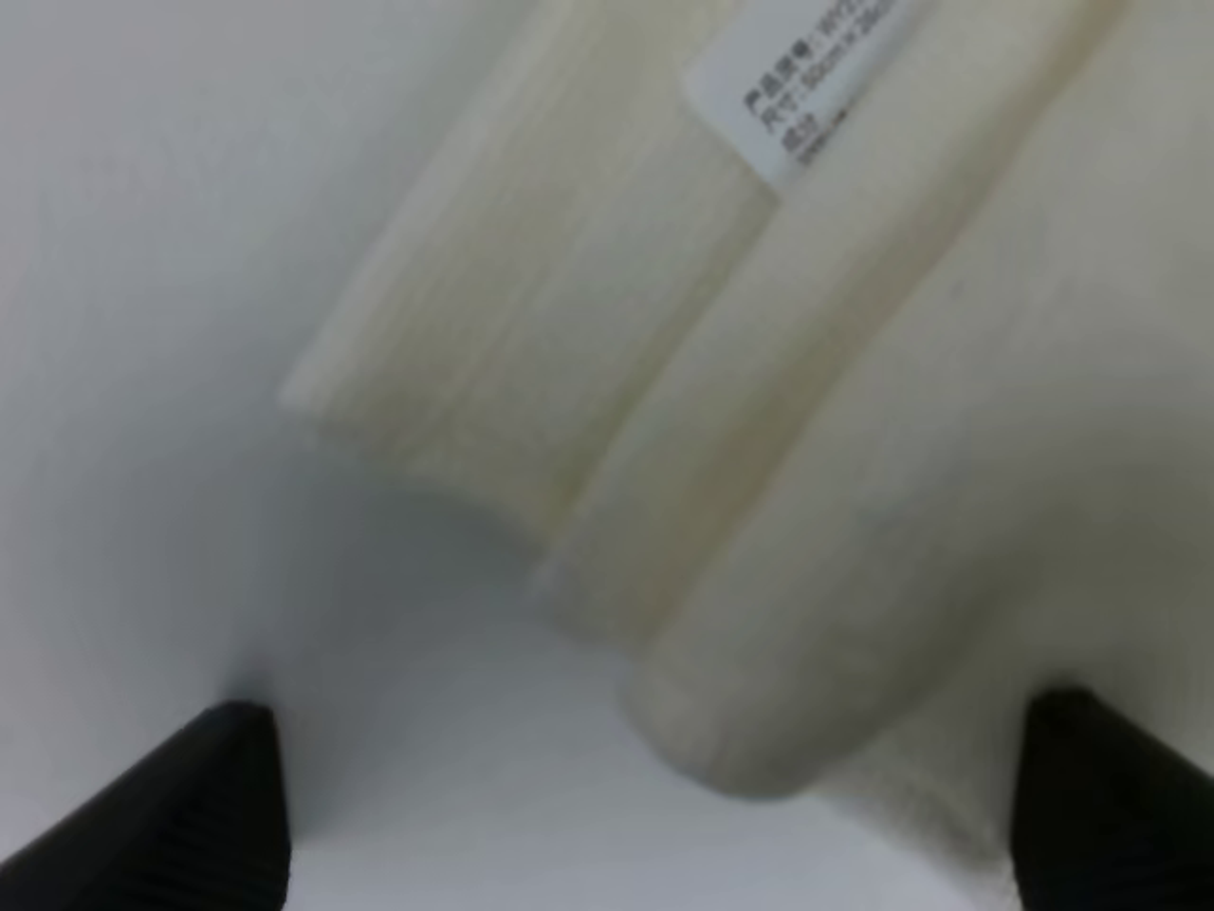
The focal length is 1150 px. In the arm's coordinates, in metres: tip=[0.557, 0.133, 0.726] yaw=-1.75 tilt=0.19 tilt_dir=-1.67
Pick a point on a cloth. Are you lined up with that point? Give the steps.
Cloth: pixel (900, 492)
Going straight down, the gripper lands at: (649, 739)
Gap right in the picture: about 0.025 m
Gap up in the picture: about 0.028 m
Picture right, in the arm's axes = (cos(yaw), sin(yaw)) = (cos(-1.75), sin(-1.75)) = (-0.178, -0.984)
Picture up, in the arm's axes = (-sin(yaw), cos(yaw)) = (0.984, -0.178)
Move = gap right * picture right + gap up * picture up = 0.025 * (-0.178, -0.984) + 0.028 * (0.984, -0.178) = (0.023, -0.030) m
New position = tip + move = (0.557, 0.133) + (0.023, -0.030) = (0.580, 0.103) m
Distance to move = sqrt(0.023^2 + (-0.030)^2) = 0.038 m
Lined up (within 0.02 m)? 0.038 >= 0.02, so no
